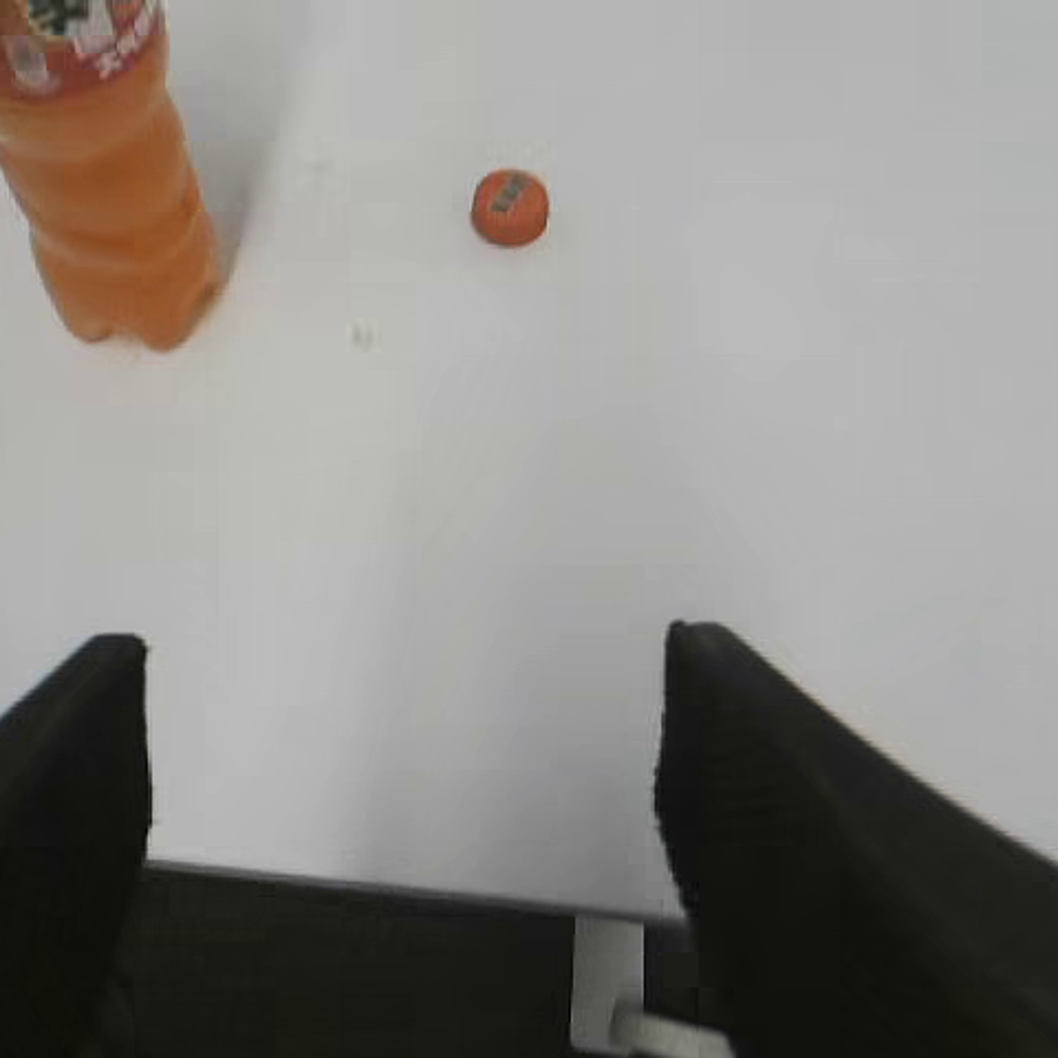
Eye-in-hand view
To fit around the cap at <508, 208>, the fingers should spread 29 mm.
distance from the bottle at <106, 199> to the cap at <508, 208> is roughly 152 mm
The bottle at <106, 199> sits 314 mm from the camera.
